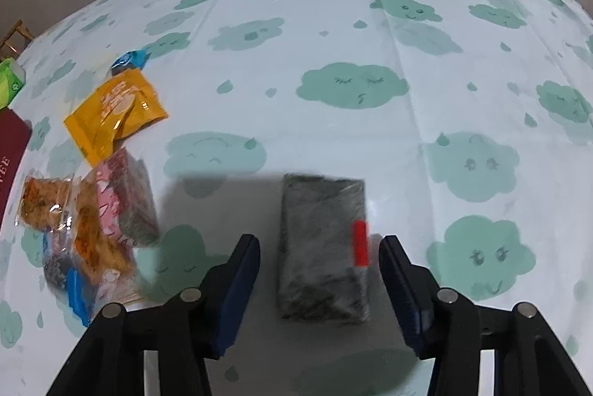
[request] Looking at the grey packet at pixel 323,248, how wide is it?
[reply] about 0.035 metres
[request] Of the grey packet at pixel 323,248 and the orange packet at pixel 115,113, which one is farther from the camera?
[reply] the orange packet
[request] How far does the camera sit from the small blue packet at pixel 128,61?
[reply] about 0.197 metres
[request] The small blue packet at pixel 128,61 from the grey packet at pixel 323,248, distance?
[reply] about 0.228 metres
